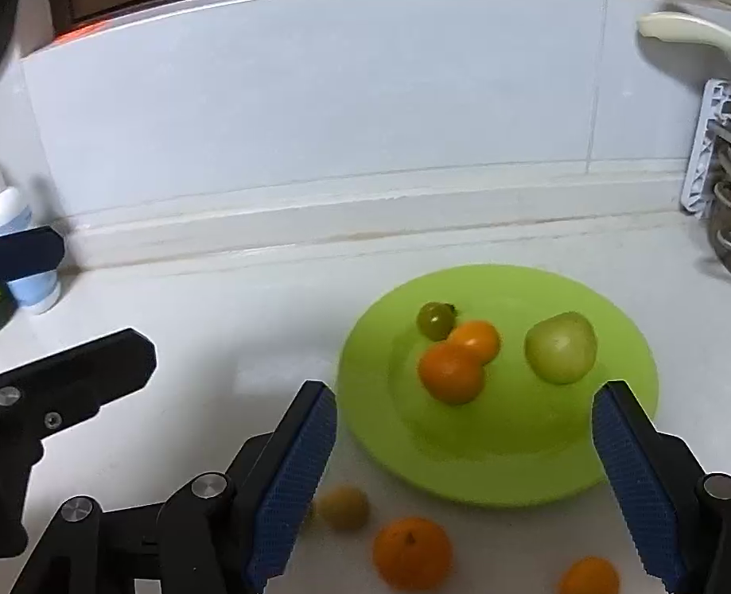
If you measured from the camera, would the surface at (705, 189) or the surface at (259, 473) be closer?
The surface at (259, 473)
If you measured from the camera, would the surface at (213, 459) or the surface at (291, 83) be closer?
The surface at (213, 459)
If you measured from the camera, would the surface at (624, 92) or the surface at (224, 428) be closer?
The surface at (224, 428)
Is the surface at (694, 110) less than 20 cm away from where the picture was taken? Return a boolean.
False
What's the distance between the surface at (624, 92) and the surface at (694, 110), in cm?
9.7 cm
